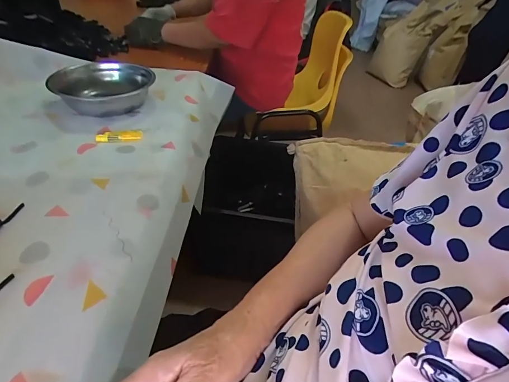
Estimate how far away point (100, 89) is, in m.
0.670
